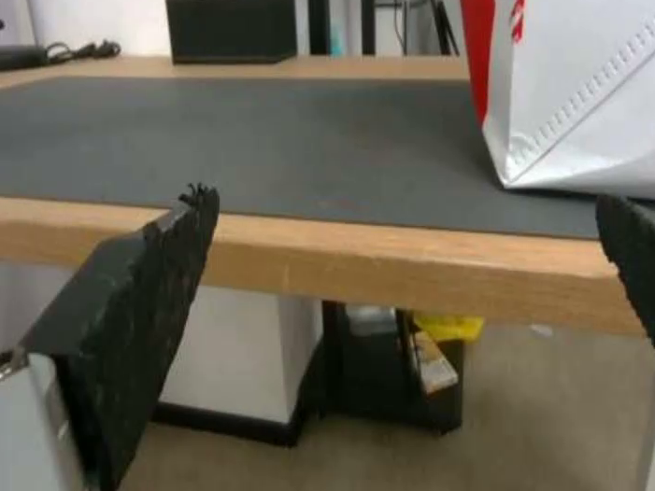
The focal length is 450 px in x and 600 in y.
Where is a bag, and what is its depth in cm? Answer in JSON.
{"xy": [640, 4], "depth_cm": 22.2}
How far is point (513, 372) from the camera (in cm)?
136.7
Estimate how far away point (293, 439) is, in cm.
114.4
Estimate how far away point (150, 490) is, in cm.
105.4
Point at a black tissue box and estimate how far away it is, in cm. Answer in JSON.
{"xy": [245, 24], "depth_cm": 77.6}
